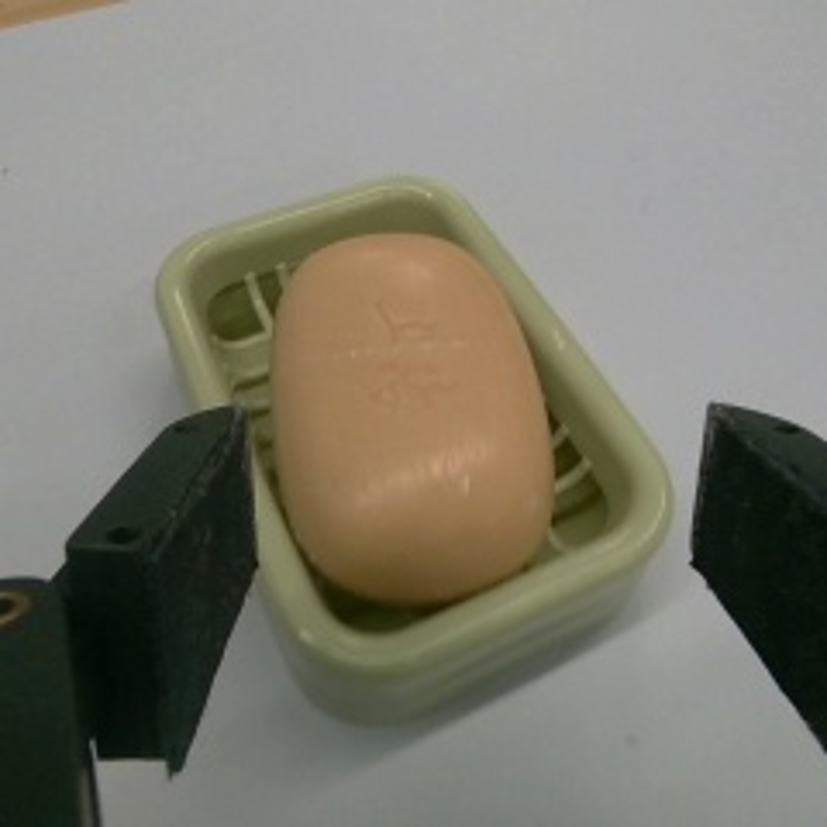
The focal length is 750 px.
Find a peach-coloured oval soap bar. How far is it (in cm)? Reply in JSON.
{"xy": [415, 460], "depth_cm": 14.1}
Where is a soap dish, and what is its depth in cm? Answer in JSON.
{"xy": [384, 663], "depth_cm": 13.2}
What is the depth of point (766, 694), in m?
0.16
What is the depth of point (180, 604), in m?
0.07
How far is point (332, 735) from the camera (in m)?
0.15
